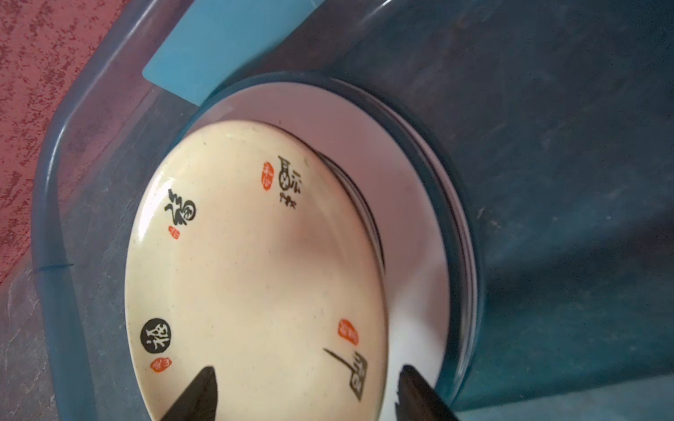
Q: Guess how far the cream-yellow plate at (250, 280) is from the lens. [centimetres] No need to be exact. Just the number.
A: 14
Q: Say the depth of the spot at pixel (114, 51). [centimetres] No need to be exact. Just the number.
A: 14
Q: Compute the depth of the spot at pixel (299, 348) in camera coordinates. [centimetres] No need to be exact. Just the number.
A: 13
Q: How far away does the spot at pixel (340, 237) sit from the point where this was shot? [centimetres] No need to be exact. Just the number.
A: 11
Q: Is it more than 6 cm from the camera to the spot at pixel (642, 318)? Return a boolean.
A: true
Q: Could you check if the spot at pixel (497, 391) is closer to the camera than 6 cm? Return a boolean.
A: false
